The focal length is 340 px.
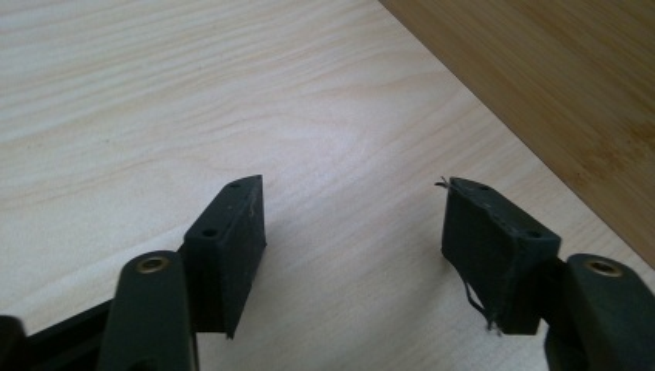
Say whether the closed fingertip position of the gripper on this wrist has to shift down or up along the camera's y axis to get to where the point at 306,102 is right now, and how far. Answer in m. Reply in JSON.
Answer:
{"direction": "up", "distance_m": 0.040}

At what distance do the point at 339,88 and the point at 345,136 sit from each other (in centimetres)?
2.5

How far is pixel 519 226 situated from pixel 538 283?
0.039 feet

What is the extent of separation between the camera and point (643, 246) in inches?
4.24

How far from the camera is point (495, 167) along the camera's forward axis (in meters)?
0.12

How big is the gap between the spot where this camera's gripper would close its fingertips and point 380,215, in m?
0.009

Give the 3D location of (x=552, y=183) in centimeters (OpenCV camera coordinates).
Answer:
(8.4, -0.1, 12.3)

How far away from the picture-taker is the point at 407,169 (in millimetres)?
122

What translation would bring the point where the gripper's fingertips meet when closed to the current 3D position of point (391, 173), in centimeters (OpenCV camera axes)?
(1.3, -1.1, 0.9)

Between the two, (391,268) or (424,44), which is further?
(424,44)

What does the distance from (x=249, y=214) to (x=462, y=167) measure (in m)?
0.08

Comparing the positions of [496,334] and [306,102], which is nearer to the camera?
[496,334]

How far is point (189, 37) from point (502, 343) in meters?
0.17

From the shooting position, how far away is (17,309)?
93 millimetres

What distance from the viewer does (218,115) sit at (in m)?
0.13

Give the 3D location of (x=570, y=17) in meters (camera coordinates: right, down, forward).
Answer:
(0.072, -0.049, 0.098)

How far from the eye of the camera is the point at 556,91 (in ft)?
0.36

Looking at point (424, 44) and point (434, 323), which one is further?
point (424, 44)

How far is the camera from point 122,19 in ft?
0.51

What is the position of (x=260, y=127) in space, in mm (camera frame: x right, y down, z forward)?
(-25, -22, 128)

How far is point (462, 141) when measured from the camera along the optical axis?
130mm

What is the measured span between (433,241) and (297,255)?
0.146 feet

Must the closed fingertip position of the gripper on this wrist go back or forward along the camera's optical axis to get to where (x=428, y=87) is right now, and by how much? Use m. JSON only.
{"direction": "forward", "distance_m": 0.031}

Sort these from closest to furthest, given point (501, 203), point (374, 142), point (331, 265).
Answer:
point (501, 203) → point (331, 265) → point (374, 142)

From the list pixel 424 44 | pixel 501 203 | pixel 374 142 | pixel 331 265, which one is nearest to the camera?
pixel 501 203

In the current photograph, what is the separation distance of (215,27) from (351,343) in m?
0.15

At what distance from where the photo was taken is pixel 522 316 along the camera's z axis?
0.07 meters
